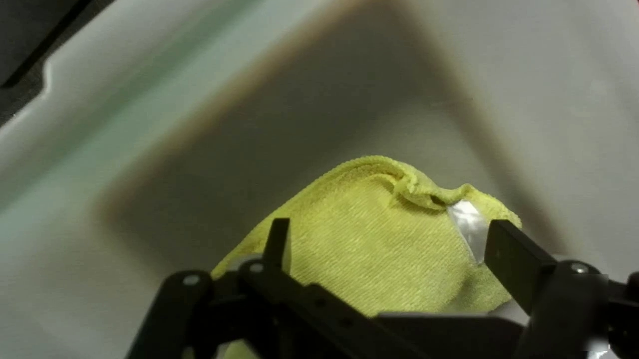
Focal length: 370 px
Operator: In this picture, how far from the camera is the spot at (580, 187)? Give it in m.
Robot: Maybe 0.24 meters.
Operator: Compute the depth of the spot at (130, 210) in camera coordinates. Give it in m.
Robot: Close to 0.21 meters.
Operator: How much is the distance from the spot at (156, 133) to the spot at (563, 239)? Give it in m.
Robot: Roughly 0.27 meters.
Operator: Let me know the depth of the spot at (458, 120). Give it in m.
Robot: It's about 0.23 meters away.
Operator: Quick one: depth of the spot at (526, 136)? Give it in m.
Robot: 0.23 meters from the camera.
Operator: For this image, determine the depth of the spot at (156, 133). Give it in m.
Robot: That's 0.21 meters.
